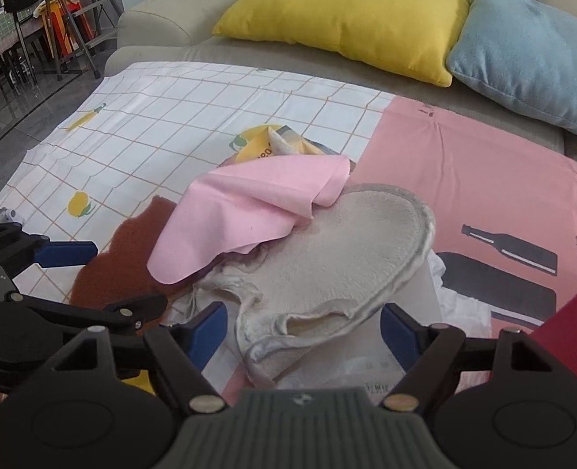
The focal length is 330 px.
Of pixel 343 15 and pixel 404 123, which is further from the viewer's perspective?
pixel 343 15

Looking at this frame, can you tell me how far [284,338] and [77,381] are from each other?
11.3 centimetres

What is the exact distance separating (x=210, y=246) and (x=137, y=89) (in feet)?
1.321

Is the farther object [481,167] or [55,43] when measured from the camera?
[55,43]

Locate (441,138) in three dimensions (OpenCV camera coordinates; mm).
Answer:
(167, -106, 326)

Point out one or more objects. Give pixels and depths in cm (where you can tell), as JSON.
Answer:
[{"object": "pink printed sheet", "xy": [487, 180], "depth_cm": 28.5}, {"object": "mitt", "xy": [337, 264], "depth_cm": 19.6}, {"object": "sponge", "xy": [120, 259], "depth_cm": 22.2}, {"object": "pink cloth", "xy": [248, 211], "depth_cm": 22.4}, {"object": "white tissue pack", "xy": [403, 299]}]

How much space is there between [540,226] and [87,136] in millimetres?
571

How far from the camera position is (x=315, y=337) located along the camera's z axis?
0.155 m

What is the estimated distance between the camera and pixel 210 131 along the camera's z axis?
0.367 m

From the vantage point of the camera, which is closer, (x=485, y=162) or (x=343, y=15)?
(x=485, y=162)

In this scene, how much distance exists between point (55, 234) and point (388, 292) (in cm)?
33.1

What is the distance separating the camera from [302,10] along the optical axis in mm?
428

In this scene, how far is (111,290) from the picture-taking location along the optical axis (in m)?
0.208

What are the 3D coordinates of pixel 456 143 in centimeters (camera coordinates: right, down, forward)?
(18.3, -9.9, 31.9)

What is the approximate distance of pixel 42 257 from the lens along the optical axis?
178 millimetres

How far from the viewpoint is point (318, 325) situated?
16.3 centimetres

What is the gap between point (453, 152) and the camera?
31.2cm

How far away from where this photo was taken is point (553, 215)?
251 millimetres
